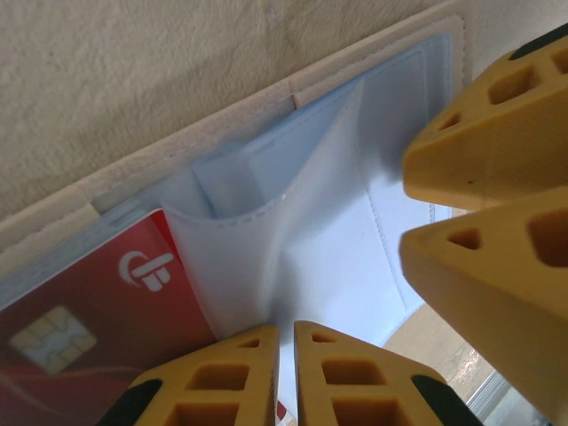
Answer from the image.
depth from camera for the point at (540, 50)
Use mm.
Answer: 80mm
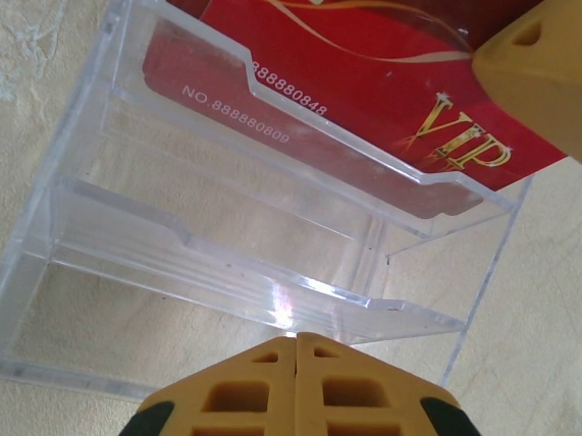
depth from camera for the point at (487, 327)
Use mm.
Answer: 181mm
